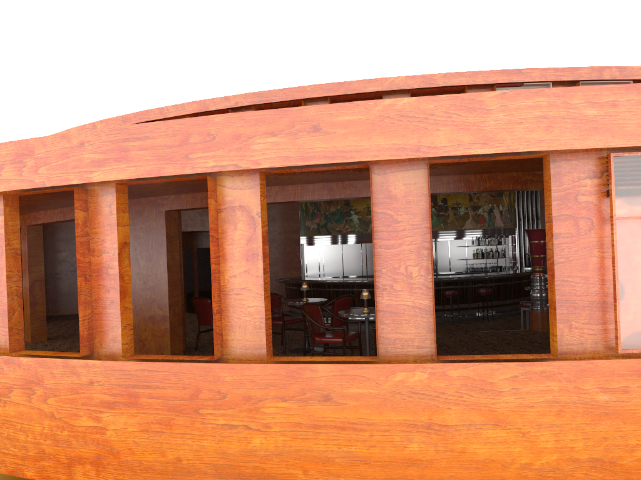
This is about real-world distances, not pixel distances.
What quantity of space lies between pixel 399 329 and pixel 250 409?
1278 mm

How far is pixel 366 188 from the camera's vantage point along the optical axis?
21.9 ft

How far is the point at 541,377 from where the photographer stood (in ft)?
12.6

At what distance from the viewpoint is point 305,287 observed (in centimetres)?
783

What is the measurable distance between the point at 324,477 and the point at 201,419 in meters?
1.03

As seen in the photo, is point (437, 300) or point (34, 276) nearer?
point (34, 276)

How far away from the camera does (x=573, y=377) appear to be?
3841 mm

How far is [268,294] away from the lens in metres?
4.32

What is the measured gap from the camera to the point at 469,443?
3.91 m

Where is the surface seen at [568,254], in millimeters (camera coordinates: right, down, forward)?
(1811, 47, 4051)

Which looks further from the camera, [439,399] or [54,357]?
[54,357]

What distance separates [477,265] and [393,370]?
13.0 metres

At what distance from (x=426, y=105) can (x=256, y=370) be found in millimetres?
2298

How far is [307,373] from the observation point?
4090 mm

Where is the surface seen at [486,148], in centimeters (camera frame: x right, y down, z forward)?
(116, -70, 388)

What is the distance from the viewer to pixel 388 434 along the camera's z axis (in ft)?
13.0

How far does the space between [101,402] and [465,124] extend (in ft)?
11.8

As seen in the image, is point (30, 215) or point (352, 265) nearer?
point (30, 215)

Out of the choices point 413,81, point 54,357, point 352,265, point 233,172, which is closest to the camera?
point 233,172

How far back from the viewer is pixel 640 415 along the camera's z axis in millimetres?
3821

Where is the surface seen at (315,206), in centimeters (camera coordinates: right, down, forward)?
(-15, -119, 1610)

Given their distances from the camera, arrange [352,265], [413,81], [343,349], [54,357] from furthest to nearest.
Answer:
[352,265]
[413,81]
[343,349]
[54,357]

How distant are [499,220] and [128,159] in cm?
1343
